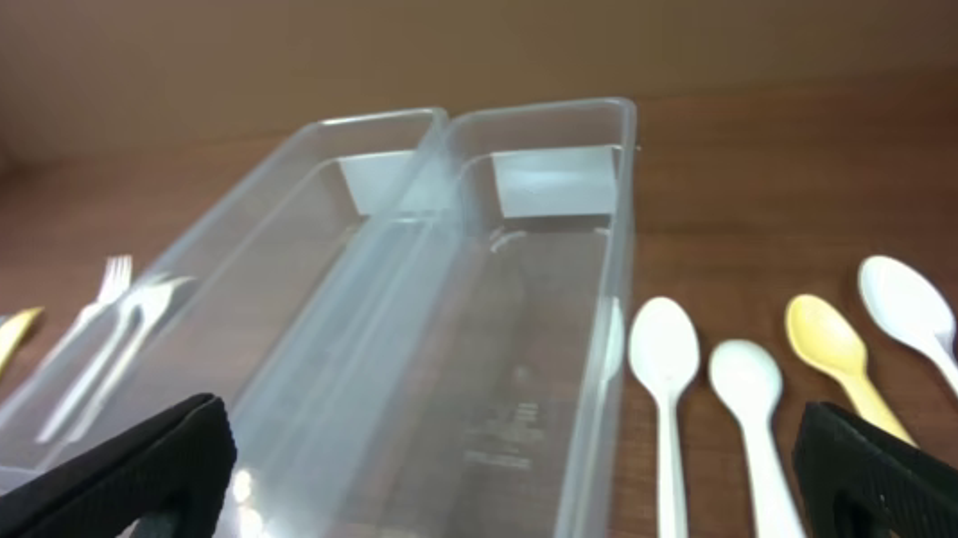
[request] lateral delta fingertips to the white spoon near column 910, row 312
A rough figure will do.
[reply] Right 206 mm.
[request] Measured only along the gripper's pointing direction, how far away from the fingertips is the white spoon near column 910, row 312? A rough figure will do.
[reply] About 182 mm.
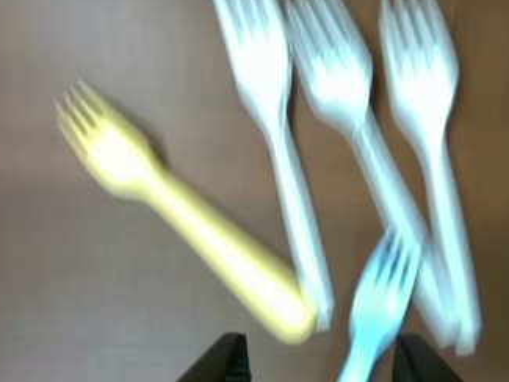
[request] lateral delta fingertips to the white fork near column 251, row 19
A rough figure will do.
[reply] Left 34 mm.
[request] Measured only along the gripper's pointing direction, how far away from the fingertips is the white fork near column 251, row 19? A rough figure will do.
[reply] About 172 mm.
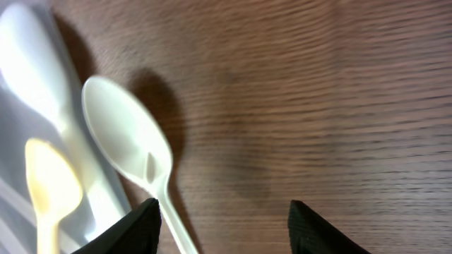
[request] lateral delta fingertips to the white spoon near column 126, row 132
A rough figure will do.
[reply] Left 50 mm.
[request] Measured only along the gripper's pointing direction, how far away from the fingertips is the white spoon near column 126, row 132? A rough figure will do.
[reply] About 32 mm.
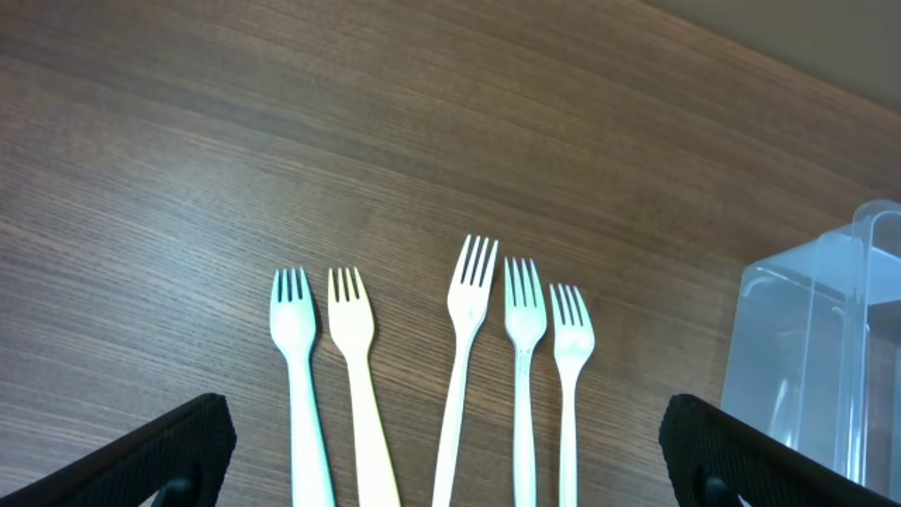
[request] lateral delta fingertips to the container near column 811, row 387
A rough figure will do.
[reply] Right 208 mm.
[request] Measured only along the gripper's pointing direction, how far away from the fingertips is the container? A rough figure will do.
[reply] About 129 mm.
